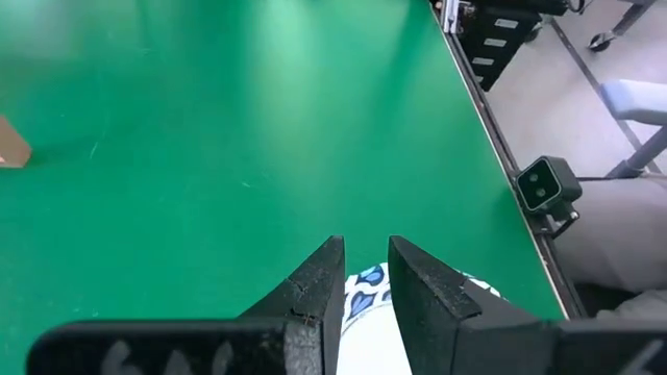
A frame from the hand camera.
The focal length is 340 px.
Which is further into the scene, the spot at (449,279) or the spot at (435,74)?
spot at (435,74)
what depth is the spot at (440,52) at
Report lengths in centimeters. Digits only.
49.3
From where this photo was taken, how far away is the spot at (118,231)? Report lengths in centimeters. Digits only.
26.5
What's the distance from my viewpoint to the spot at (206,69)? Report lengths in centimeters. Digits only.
38.0
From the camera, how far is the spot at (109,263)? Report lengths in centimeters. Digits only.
25.1
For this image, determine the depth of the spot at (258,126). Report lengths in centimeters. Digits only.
34.9
